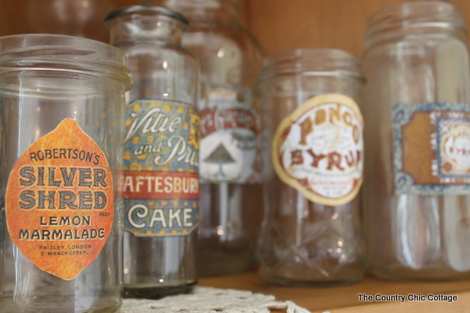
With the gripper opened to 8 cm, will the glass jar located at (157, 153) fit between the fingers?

Yes

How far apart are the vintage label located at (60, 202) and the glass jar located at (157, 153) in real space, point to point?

Just about 7.7 cm.

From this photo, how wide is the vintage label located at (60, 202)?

4.9 cm or so.

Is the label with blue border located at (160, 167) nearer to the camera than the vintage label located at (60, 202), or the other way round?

It's the vintage label.

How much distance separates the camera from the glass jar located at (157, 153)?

Looks like 39.5 cm.

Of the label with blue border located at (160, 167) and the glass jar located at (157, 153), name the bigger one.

It's the glass jar.

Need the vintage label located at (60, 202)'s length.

7.1 cm or so.

